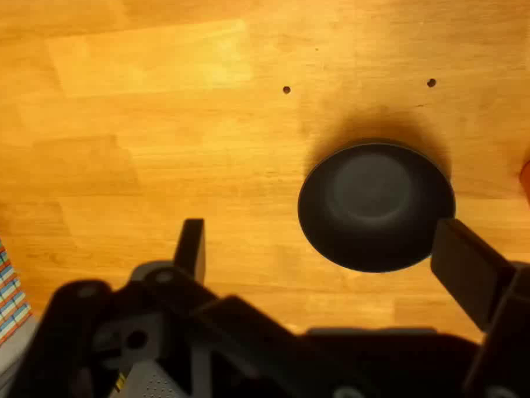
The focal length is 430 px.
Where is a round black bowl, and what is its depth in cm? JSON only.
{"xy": [376, 198], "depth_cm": 55.2}
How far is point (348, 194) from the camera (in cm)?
55.9
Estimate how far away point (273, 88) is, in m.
0.519
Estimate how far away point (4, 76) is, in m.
0.603
